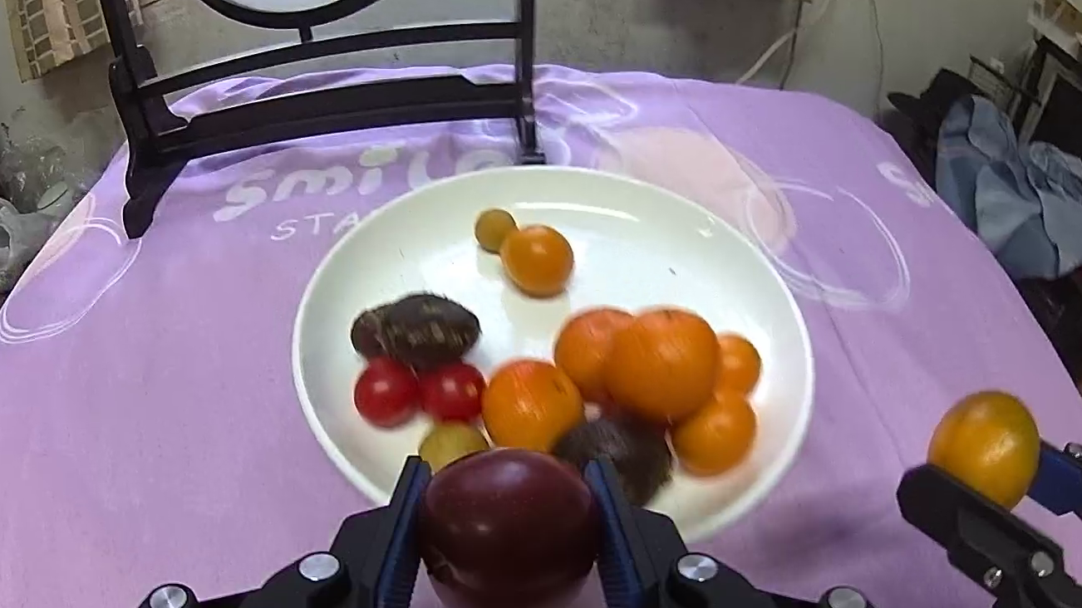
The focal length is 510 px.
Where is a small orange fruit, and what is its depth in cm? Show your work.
Pixel: (538, 254)
Edge pixels: (529, 226), (547, 297)
Apparent span = √((547 − 529)² + (297 − 226)²) = 73 px
True span ≈ 3.9 cm
Distance = focal length × true span / apparent span = 510 × 3.9 / 73 = 27.2 cm
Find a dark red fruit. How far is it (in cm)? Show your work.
Pixel: (386, 393)
Edge pixels: (360, 377), (415, 411)
Apparent span = √((415 − 360)² + (411 − 377)²) = 65 px
True span ≈ 2.8 cm
Distance = focal length × true span / apparent span = 510 × 2.8 / 65 = 22.0 cm
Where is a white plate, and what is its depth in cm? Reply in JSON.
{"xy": [645, 247], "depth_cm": 30.9}
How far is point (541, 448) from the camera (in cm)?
19.7
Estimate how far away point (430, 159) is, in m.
0.379
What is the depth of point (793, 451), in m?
0.183
